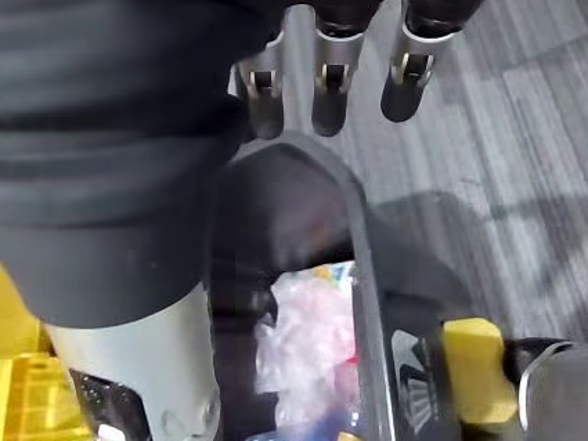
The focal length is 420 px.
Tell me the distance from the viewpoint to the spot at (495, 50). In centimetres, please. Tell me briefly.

In camera coordinates, the spot at (495, 50) has a depth of 64.3 centimetres.

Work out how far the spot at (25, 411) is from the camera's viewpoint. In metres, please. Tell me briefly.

Relative to the camera, the spot at (25, 411) sits at a depth of 0.330 metres.

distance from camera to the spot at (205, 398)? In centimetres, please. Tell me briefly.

The spot at (205, 398) lies at roughly 7.3 centimetres from the camera.

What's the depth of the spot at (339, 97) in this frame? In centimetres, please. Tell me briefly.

Measured from the camera, the spot at (339, 97) is 16.0 centimetres away.

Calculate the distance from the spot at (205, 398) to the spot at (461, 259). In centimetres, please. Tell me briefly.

distance from the spot at (205, 398) to the spot at (461, 259) is roughly 59.0 centimetres

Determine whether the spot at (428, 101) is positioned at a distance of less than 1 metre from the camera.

Yes.

